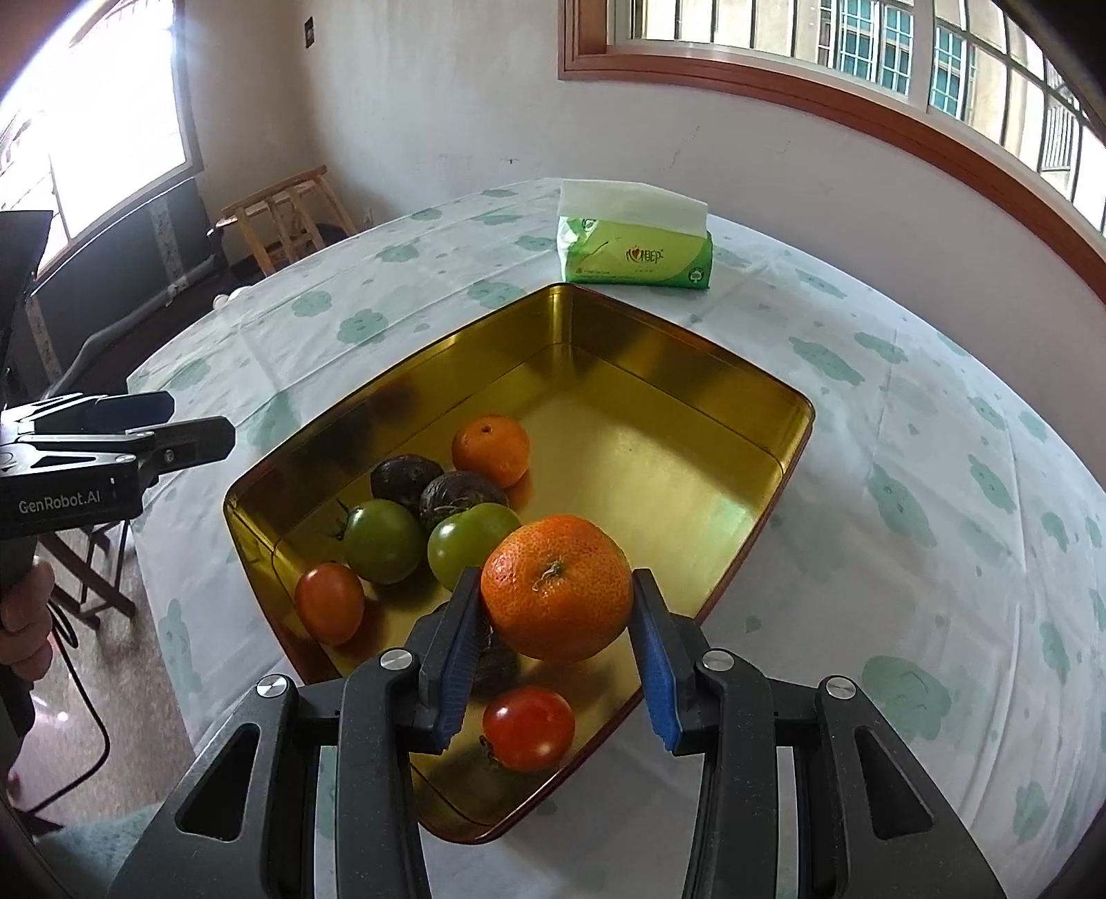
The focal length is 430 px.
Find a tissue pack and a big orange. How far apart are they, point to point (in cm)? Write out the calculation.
Tissue pack: at (620, 232), depth ≈ 31.8 cm
Big orange: at (554, 585), depth ≈ 9.7 cm
Offset in the image plane ≈ 23.4 cm
Depth offset = 31.8 - 9.7 = 22.1 cm
Distance = sqrt(offset in the image plane^2 + depth offset^2) = sqrt(23.4^2 + 22.1^2) = 32.2 cm
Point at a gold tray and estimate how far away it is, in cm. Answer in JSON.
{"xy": [658, 435], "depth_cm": 23.5}
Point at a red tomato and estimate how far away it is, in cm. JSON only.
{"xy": [527, 722], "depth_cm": 12.0}
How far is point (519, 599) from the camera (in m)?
0.097
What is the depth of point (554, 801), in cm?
12.2
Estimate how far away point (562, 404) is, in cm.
25.1
